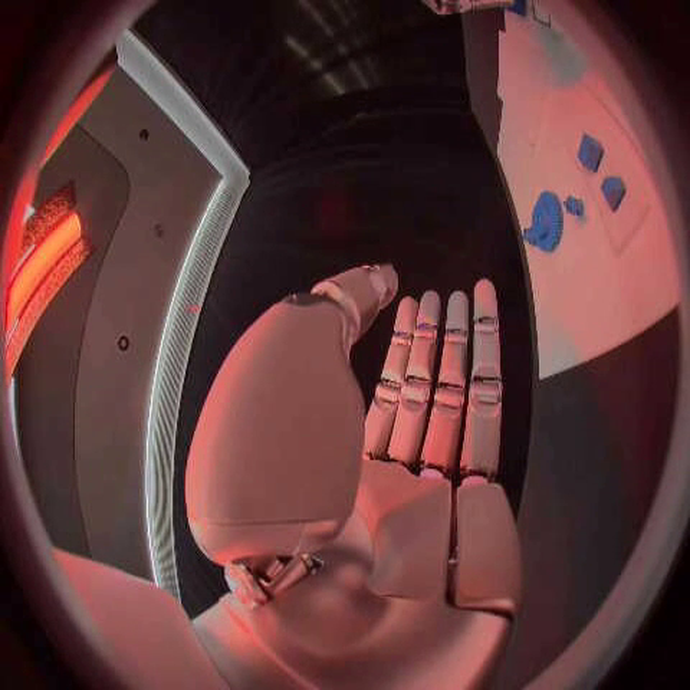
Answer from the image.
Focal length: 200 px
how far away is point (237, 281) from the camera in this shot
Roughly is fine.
roughly 96 cm

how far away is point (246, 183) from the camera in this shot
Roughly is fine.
roughly 127 cm

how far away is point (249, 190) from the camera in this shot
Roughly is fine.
roughly 123 cm

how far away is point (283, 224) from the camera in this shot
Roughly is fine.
roughly 89 cm

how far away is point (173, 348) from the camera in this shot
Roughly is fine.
roughly 95 cm

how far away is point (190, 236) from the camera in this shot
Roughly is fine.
roughly 106 cm

